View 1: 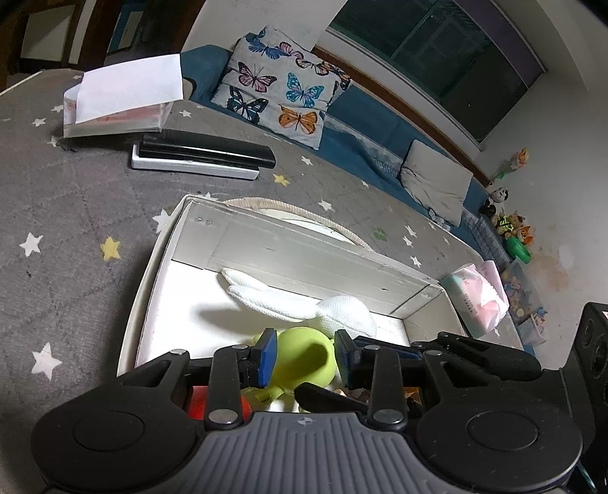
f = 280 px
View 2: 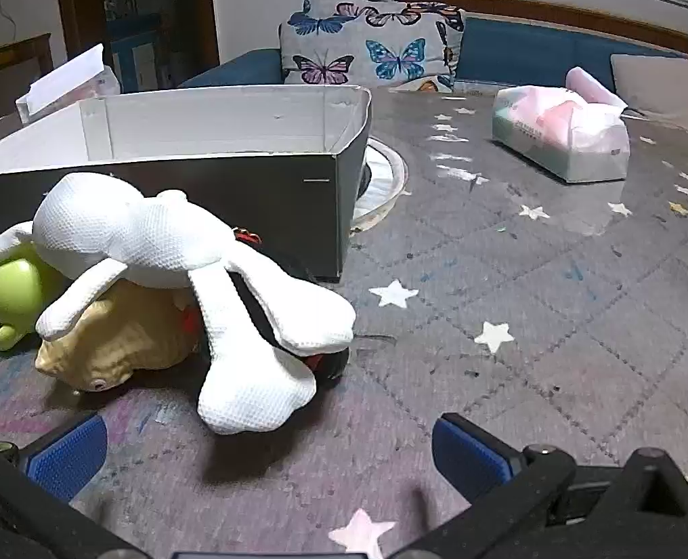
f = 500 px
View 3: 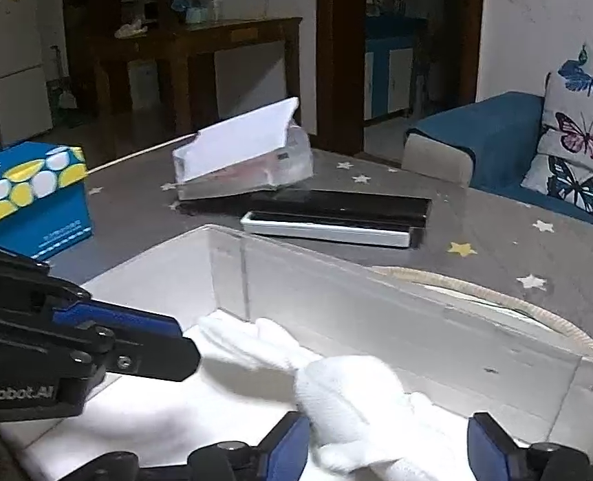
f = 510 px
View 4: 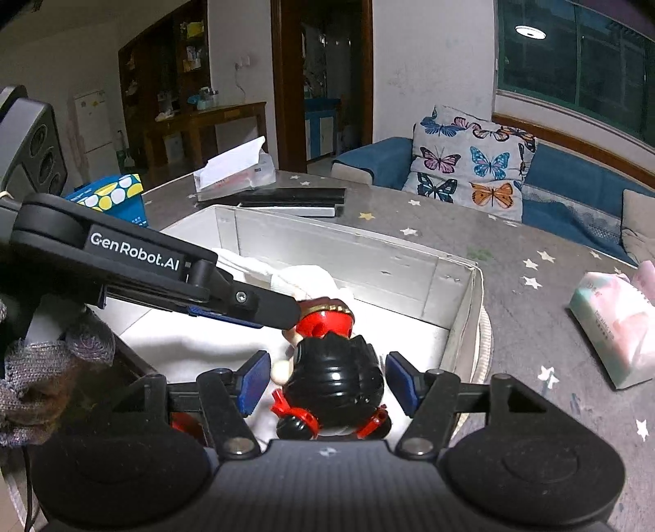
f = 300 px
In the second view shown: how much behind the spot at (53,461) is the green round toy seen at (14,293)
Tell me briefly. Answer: By about 5.0 in.
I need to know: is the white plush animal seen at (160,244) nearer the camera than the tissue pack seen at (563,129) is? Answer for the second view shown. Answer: yes
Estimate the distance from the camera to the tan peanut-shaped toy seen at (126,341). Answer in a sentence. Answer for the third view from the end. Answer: The tan peanut-shaped toy seen at (126,341) sits about 7.6 in away.
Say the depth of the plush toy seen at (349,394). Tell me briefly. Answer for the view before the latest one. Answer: Roughly 8.9 in from the viewpoint.
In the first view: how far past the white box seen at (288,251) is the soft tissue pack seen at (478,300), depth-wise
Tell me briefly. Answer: Roughly 6.8 in farther from the camera.
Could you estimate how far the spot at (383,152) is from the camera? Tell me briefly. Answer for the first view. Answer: 69.7 in.
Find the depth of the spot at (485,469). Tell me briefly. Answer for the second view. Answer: 3.8 in or so.
